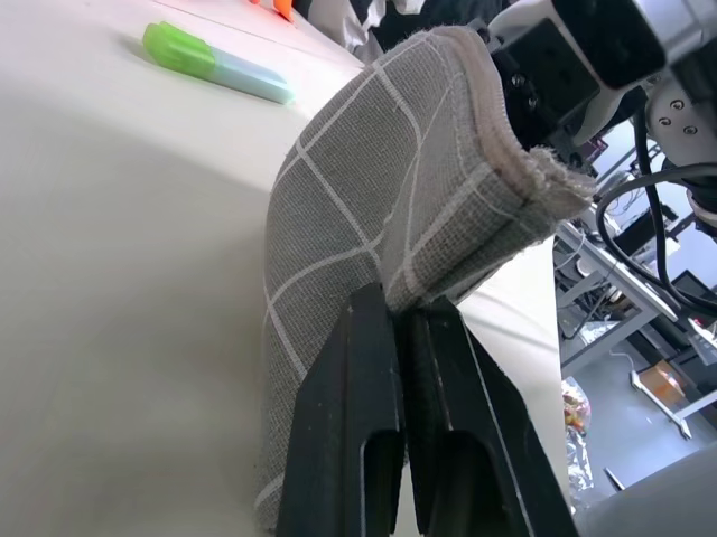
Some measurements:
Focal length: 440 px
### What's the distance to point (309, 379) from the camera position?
about 6.6 centimetres

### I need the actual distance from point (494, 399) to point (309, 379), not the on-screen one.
about 2.7 centimetres

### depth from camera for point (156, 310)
about 13.6 centimetres

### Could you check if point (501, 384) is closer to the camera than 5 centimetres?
no

